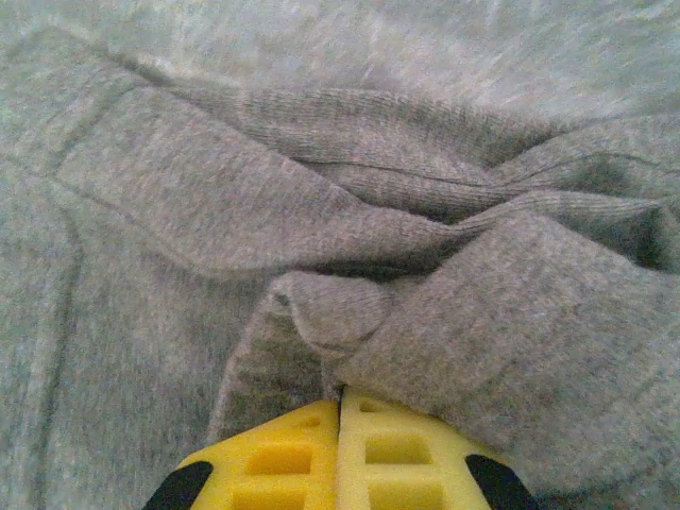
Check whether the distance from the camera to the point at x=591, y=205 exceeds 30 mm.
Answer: Yes
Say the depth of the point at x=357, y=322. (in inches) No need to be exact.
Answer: About 3 in
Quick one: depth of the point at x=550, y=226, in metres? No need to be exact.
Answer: About 0.08 m
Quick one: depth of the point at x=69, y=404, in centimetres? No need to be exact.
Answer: About 11 cm
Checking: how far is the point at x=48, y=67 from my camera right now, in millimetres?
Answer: About 97 mm
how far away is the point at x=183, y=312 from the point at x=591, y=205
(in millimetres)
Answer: About 96 mm
